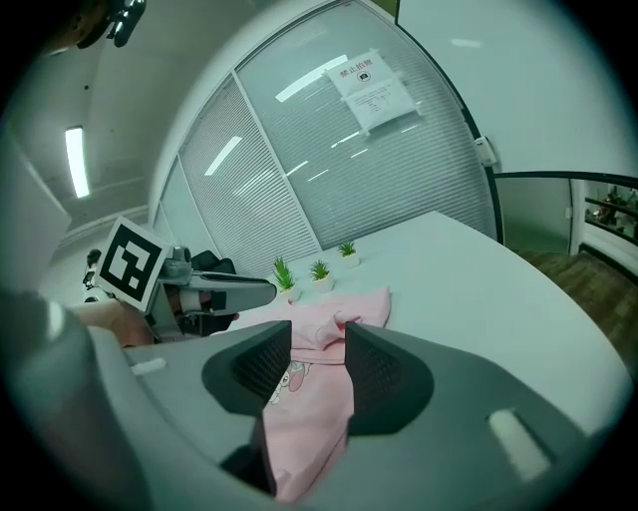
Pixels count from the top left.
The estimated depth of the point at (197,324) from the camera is 14.6 cm.
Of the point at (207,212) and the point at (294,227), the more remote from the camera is the point at (207,212).
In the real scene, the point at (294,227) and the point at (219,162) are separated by 87.8 cm, point to point.
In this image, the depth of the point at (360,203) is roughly 80.2 cm.
